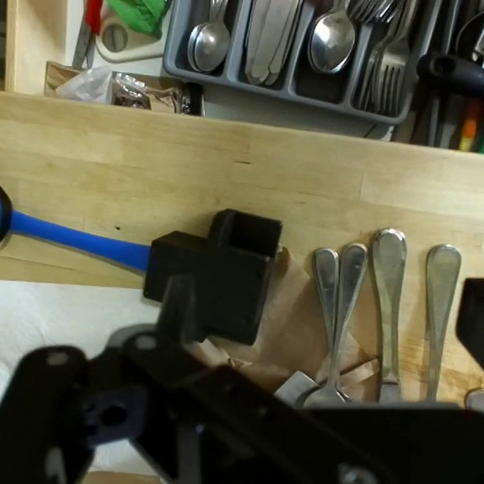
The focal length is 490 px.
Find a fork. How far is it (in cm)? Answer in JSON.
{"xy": [396, 52], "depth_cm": 48.8}
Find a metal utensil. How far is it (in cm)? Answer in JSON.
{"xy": [444, 256], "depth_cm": 36.0}
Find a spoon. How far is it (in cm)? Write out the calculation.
Position in the image: (333, 31)
Edge pixels: (311, 32), (355, 41)
Span in the image = √((355 − 311)² + (41 − 32)²) = 45 px
Actual span ≈ 4.3 cm
Distance = focal length × actual span ÷ span in the image = 490 × 4.3 ÷ 45 = 46.8 cm
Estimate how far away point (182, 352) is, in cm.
11.1
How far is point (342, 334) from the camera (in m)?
0.381
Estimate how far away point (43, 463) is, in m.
0.079
